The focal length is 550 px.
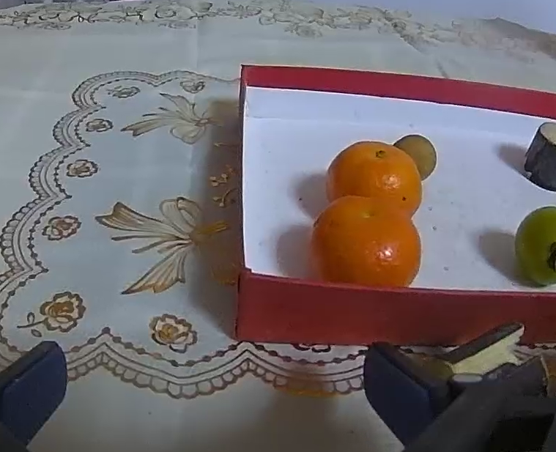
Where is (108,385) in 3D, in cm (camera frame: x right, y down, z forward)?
(-5.6, 5.4, 17.2)

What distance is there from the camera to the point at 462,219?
0.871ft

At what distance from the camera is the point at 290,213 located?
25.7 cm

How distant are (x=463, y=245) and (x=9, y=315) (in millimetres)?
201

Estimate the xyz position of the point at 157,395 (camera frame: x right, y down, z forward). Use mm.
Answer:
(-39, 56, 170)

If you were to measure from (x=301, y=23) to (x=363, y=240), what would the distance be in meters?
0.373

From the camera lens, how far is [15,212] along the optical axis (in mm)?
240

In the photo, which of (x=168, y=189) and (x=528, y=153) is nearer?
(x=168, y=189)

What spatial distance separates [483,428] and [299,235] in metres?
0.167

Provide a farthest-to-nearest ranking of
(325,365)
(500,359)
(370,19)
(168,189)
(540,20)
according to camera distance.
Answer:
(540,20) → (370,19) → (168,189) → (325,365) → (500,359)

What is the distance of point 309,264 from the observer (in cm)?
23.0

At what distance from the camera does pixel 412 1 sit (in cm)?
106.2

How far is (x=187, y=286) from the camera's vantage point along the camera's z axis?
0.697 ft

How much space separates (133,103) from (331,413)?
24.6cm

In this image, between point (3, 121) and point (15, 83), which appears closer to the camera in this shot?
point (3, 121)

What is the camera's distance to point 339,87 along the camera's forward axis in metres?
0.328

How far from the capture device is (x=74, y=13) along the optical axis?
19.51 inches

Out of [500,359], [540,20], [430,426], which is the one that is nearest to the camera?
[430,426]

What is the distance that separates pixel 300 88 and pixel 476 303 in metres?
0.191

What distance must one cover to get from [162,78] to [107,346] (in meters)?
0.243

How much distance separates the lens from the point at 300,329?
0.188 metres

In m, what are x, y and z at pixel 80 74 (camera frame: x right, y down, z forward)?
(-0.144, -0.113, 0.375)

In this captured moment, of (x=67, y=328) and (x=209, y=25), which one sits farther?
(x=209, y=25)
